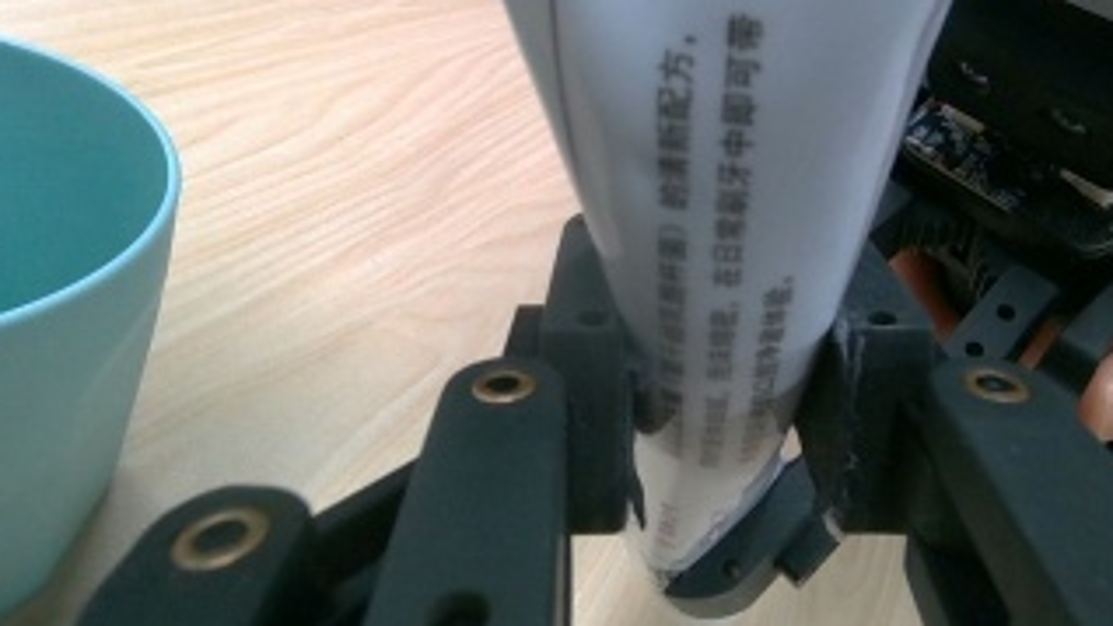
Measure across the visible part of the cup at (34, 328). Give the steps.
Real size: about 11.7 cm
Edges: (34, 592), (35, 50)
Size in pixels = sqrt((35 - 34)^2 + (592 - 50)^2) = 542 px
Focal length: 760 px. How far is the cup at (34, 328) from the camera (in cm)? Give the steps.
Distance from the camera = focal length * real size / size in pixels = 760 * 11.7 / 542 = 16.4 cm
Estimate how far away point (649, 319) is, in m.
0.077
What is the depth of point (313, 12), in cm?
43.1
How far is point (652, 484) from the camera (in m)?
0.095
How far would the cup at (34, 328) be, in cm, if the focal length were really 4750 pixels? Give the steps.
Distance from the camera = focal length * real size / size in pixels = 4750 * 11.7 / 542 = 102.5 cm
